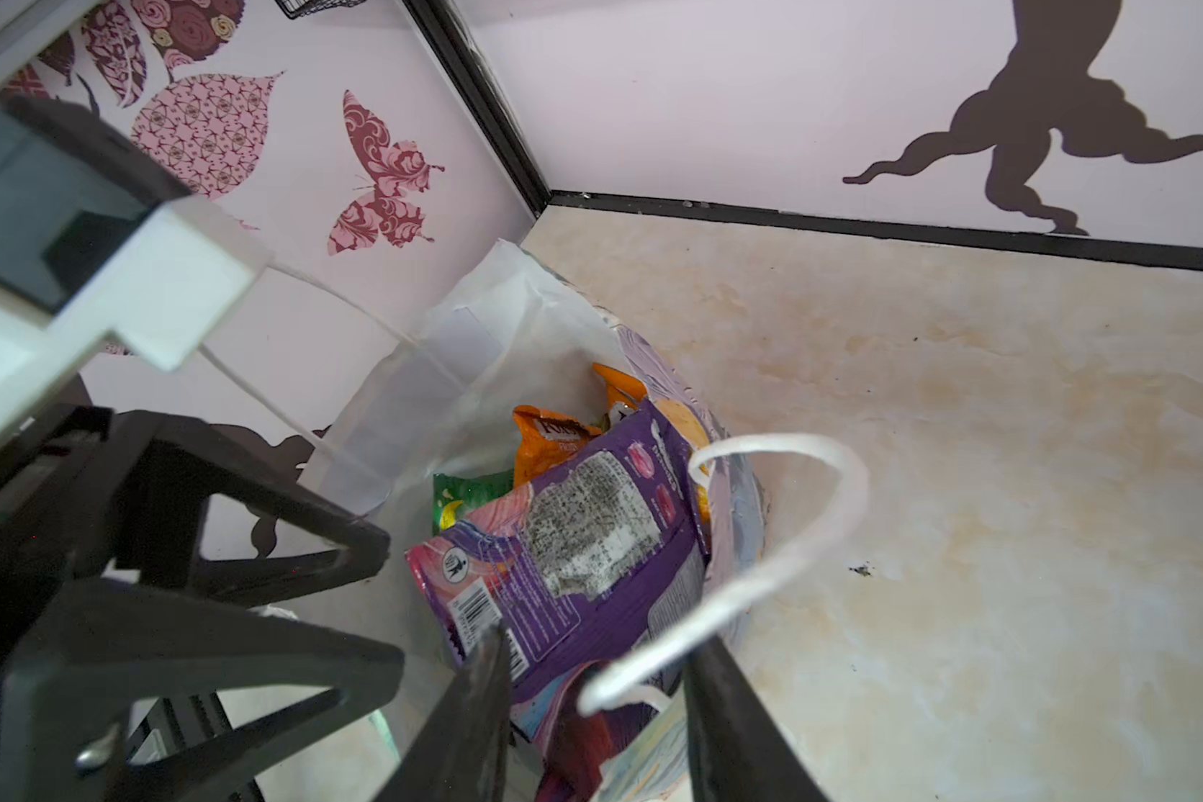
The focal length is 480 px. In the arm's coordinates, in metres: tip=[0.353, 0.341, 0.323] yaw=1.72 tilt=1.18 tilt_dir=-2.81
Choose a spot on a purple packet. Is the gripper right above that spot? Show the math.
Purple packet: at (579, 551)
Going straight down, the gripper lands at: (780, 743)
Offset right in the image ≈ -0.044 m
Offset up in the image ≈ 0.054 m
Image right, in the arm's axes = (cos(yaw), sin(yaw)) = (cos(1.72), sin(1.72)) = (-0.149, 0.989)
Image up, in the arm's axes = (-sin(yaw), cos(yaw)) = (-0.989, -0.149)
Move = offset right × image right + offset up × image up = -0.044 × (-0.149, 0.989) + 0.054 × (-0.989, -0.149) = (-0.047, -0.052) m
Goal = tip + move = (0.353, 0.341) + (-0.047, -0.052) = (0.306, 0.289) m
Length of the move = √((-0.047)² + (-0.052)²) = 0.070 m
Lined up (within 0.02 m)? 0.070 ≥ 0.02, so no
